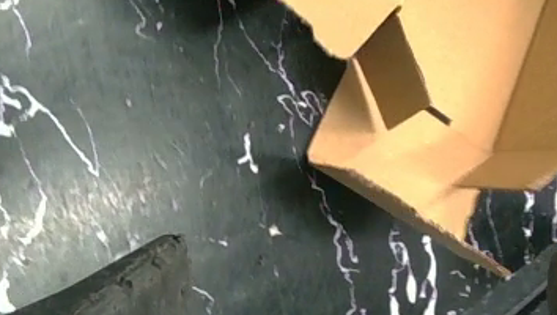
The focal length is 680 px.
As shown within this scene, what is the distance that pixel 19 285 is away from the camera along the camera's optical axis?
22.3 centimetres

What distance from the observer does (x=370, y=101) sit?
0.305m

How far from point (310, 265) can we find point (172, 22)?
119 millimetres

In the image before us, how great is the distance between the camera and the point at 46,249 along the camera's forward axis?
0.746 ft

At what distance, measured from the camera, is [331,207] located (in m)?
0.307

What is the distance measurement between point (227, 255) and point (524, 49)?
0.709 ft

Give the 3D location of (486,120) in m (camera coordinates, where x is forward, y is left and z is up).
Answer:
(0.361, -0.114, 0.020)

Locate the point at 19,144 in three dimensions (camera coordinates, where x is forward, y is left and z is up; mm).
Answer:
(221, 78, 4)

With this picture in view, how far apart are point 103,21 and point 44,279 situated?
86 mm

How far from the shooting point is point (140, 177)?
0.248m

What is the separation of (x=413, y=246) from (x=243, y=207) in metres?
0.112

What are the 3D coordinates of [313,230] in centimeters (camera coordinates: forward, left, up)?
(30.1, -1.7, -3.2)

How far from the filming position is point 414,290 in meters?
0.349

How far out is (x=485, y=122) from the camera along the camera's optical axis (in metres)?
0.361

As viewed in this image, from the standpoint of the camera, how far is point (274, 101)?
11.15 inches

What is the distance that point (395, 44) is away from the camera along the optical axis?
0.269 m

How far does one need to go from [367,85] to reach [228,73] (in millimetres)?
64

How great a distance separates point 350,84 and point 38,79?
0.134 meters
